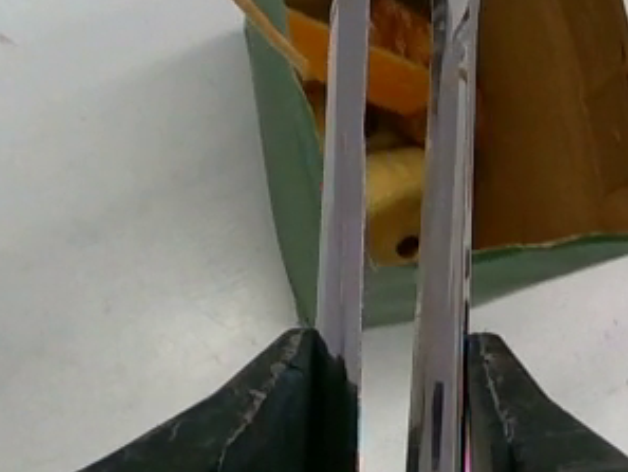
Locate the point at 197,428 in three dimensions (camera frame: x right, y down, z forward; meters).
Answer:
(-0.013, 0.023, 0.100)

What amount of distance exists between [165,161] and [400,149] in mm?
155

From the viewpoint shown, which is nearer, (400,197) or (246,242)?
(400,197)

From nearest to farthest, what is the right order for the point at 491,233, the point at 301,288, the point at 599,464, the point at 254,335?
the point at 599,464 < the point at 491,233 < the point at 301,288 < the point at 254,335

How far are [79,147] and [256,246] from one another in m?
0.12

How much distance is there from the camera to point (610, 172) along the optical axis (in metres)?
0.31

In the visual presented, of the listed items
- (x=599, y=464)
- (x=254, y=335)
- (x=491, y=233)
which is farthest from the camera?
(x=254, y=335)

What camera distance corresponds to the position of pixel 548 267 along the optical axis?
308 millimetres

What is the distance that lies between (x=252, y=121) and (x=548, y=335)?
0.24 metres

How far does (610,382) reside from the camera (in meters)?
0.53

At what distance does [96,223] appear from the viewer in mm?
526

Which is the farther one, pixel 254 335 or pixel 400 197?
pixel 254 335

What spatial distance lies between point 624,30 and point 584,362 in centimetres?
30.1

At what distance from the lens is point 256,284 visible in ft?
1.73

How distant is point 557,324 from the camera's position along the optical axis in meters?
0.54

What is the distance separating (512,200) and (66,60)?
0.30 metres

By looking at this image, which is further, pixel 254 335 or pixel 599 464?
pixel 254 335

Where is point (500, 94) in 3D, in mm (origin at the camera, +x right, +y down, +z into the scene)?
(94, -71, 413)

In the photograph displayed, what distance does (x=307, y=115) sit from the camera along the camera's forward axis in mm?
276

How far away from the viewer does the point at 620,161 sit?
0.30 metres

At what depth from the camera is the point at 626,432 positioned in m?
0.52

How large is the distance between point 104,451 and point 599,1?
1.220ft

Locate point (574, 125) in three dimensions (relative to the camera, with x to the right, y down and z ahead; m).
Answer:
(0.109, -0.046, 0.338)
